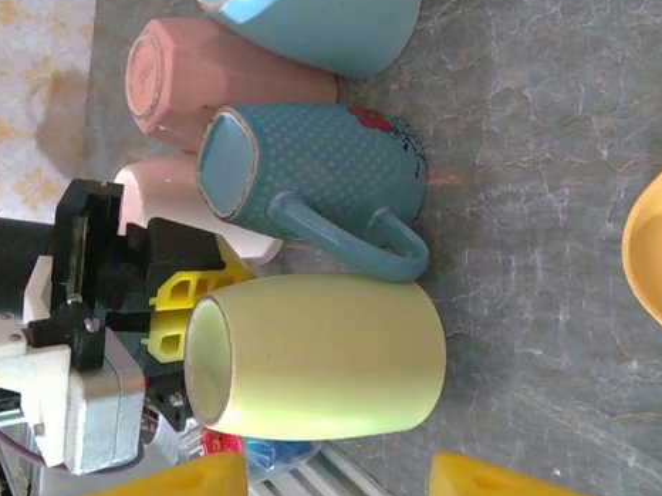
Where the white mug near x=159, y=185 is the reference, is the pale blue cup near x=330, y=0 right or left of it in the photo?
right

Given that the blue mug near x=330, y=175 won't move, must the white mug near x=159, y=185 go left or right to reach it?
right

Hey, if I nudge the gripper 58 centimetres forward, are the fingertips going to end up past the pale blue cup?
yes

